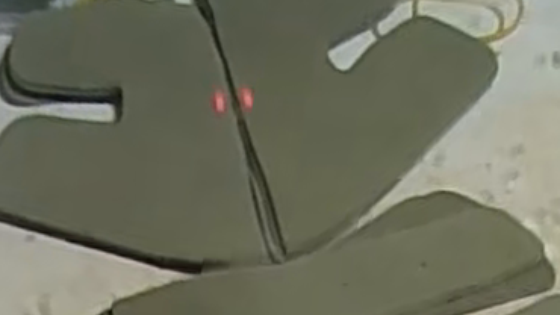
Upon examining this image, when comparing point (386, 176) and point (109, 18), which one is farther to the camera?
point (109, 18)

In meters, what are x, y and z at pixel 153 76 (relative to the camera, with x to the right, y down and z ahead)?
(-0.050, -0.032, 0.447)

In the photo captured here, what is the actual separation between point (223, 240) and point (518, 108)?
0.124 metres

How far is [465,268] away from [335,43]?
0.394 ft

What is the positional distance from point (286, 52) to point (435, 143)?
73 mm

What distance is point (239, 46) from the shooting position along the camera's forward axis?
45.5 cm

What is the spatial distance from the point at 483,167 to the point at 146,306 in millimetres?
134

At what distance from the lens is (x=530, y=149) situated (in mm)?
419

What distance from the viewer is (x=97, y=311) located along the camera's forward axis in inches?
15.44

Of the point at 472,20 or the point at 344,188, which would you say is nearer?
the point at 344,188

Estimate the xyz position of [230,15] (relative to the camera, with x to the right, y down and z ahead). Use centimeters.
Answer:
(-2.0, -5.8, 46.8)

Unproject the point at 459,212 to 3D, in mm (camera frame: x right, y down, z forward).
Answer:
(63, 19, 397)

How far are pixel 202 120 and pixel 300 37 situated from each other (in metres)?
0.058

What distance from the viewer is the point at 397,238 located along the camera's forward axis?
15.32 inches

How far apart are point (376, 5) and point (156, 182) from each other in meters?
0.123

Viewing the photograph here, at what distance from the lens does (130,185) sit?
0.421 m

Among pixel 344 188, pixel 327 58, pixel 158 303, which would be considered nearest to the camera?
pixel 158 303

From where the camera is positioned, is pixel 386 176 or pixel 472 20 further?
pixel 472 20

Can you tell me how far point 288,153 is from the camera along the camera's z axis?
16.62 inches

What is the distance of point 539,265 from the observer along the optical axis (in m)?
0.382

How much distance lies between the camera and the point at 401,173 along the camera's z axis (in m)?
0.416

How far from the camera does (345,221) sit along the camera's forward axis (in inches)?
15.84

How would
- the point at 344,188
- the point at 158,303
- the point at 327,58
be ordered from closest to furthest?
1. the point at 158,303
2. the point at 344,188
3. the point at 327,58
